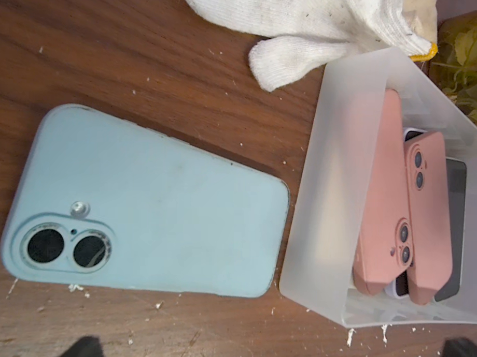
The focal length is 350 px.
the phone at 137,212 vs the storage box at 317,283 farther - The storage box.
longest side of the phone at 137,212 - 0.155 m.
